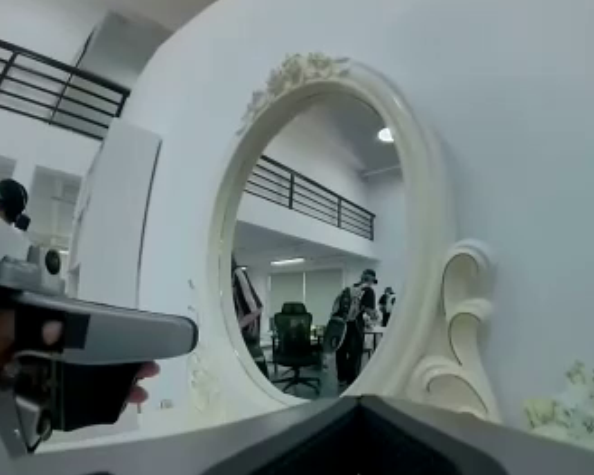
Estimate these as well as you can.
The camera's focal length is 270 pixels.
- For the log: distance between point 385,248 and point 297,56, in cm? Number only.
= 42.3
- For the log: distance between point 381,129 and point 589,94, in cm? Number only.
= 28.7
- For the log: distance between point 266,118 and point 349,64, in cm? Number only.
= 22.4
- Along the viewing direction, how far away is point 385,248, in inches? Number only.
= 13.9
